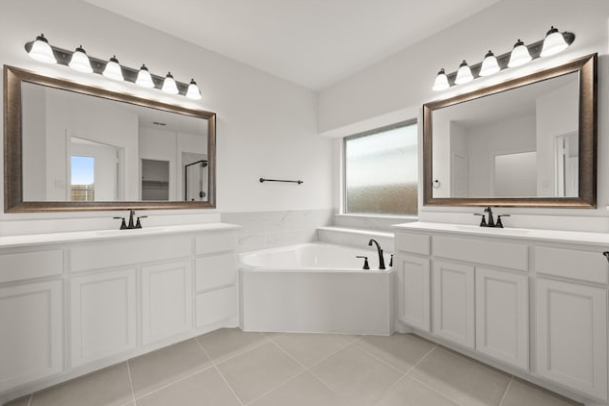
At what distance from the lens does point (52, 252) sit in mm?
1463

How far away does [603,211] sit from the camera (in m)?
1.53

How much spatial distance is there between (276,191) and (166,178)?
1.17 meters

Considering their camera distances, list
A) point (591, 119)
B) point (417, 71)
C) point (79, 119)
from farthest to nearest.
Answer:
point (417, 71)
point (79, 119)
point (591, 119)

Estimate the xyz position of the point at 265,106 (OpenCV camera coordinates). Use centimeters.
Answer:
(-45, -110, 292)

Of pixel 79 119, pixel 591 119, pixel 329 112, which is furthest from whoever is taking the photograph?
pixel 329 112

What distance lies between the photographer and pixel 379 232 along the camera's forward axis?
2961 millimetres

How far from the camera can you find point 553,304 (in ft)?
4.58

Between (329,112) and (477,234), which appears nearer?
(477,234)

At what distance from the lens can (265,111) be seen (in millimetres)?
2917

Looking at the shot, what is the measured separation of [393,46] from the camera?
8.08 ft

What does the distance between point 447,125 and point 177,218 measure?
8.35ft

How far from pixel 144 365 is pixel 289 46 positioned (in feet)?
9.31

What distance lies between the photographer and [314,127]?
344 cm

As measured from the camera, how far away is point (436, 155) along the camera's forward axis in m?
2.35

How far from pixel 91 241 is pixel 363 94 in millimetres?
2787

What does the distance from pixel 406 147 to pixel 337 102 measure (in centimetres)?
100

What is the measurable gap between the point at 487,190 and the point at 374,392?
66.2 inches

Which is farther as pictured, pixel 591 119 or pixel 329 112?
pixel 329 112

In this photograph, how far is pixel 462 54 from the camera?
83.4 inches

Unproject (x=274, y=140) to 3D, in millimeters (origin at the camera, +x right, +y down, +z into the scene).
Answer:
(-357, -728, 2999)

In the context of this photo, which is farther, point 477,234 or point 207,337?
point 207,337

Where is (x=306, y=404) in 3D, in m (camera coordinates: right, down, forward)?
(0.01, 1.08, 1.37)
